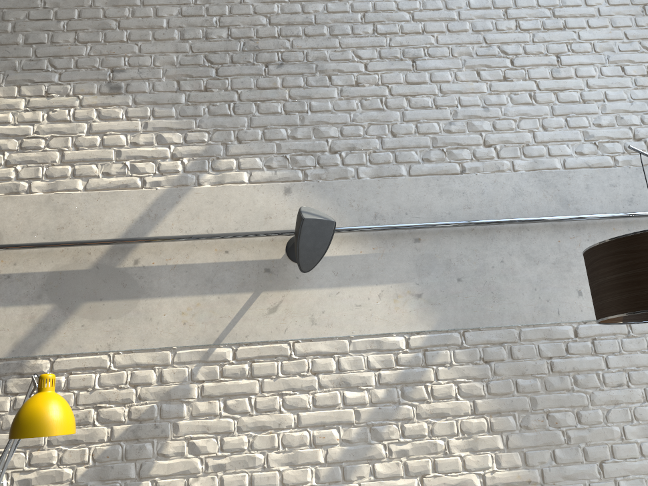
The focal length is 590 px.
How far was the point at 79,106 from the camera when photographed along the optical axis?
3041 millimetres

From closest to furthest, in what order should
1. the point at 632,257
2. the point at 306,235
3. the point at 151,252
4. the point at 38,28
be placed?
the point at 632,257, the point at 306,235, the point at 151,252, the point at 38,28

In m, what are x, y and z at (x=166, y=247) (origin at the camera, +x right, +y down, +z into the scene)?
(-0.76, 0.02, 2.87)

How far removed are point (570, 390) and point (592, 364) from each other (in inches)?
6.4

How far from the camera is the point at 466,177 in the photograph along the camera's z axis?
3.02 metres

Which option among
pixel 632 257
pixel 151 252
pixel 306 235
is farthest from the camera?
pixel 151 252

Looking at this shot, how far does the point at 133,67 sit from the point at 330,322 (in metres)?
1.70

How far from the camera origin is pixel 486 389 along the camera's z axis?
277 centimetres

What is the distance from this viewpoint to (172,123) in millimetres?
3029

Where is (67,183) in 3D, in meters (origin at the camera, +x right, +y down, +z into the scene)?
(-1.27, -0.30, 2.93)

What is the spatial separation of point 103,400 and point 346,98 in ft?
6.17

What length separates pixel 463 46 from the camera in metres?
3.22

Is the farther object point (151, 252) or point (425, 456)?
point (151, 252)

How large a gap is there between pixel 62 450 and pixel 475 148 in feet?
7.95

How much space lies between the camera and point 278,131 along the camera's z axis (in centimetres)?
304

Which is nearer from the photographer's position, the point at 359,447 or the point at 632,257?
the point at 632,257

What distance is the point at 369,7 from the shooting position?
10.7ft

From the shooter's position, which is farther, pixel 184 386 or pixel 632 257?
pixel 184 386

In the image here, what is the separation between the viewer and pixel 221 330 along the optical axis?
2783mm

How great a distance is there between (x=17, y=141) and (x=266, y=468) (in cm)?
201

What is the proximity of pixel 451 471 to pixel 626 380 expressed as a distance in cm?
94

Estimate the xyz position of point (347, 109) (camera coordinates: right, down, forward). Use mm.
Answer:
(122, -706, 3092)

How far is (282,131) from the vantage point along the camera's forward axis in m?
3.04
